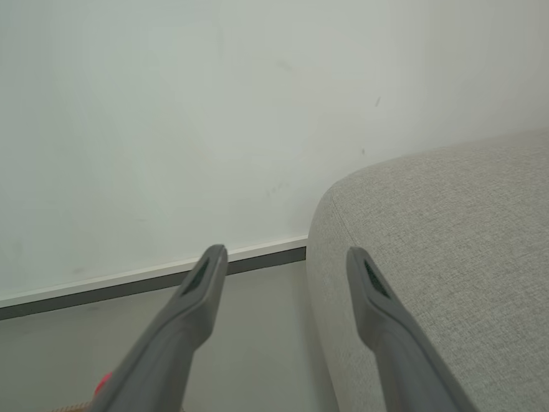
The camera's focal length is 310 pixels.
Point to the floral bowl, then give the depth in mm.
not in view
Let me know the depth of the surface at (74, 95).
527 mm
Where in the image do you see a dark baseboard, and how far from the camera (in mm)?
(110, 289), 736 mm
Distance of the surface at (103, 133) from the lens?
563 mm
